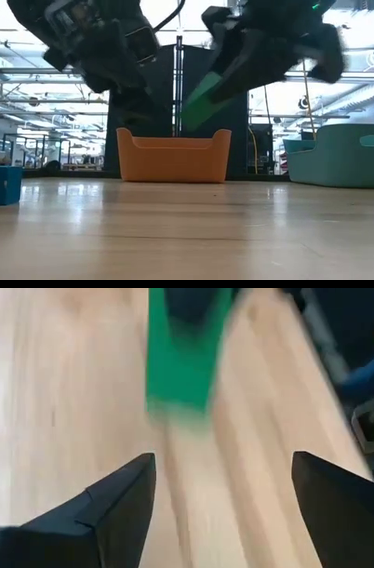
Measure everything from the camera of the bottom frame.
[request] So is the green block at (178, 350) left of the fingers, or right of them?
[reply] I'm going with left.
[request] How much reach is still needed along the approach axis to get level with the green block at (178, 350)?
[reply] Approx. 2.1 cm.
